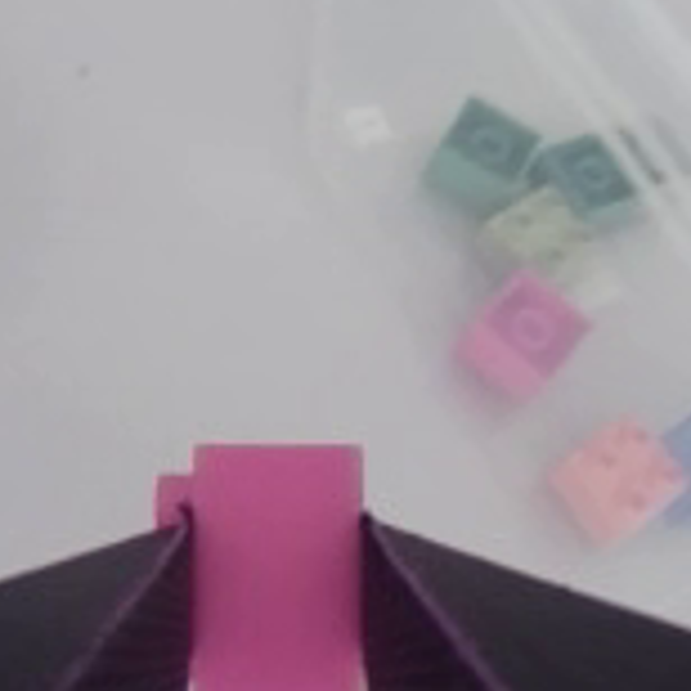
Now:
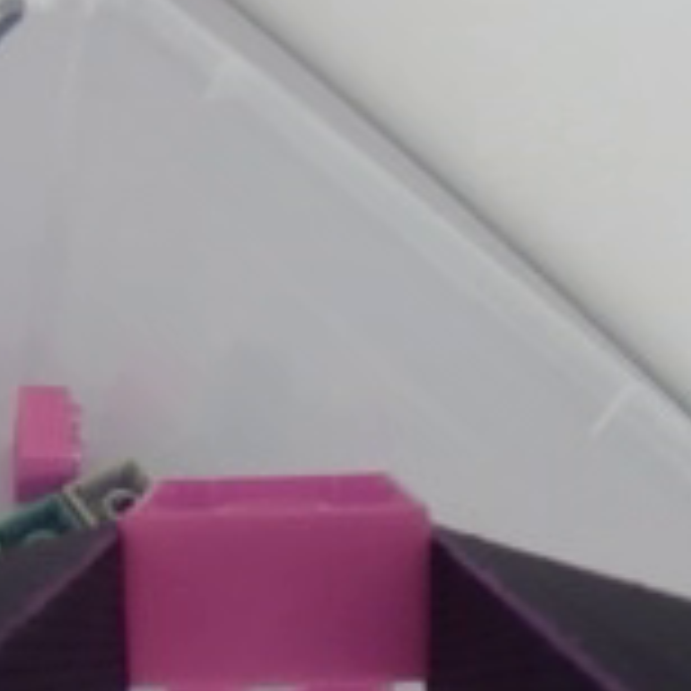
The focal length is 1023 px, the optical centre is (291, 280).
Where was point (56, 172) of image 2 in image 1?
out of view
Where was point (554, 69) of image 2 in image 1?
out of view
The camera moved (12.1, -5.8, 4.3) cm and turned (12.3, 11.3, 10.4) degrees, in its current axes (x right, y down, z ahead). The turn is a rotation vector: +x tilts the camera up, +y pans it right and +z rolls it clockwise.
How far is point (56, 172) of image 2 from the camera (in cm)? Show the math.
Match in image 1: out of view, so can't triangulate
Estimated depth ~ 33.9 cm
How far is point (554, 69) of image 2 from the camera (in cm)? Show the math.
Match in image 1: out of view, so can't triangulate
Estimated depth ~ 50.4 cm
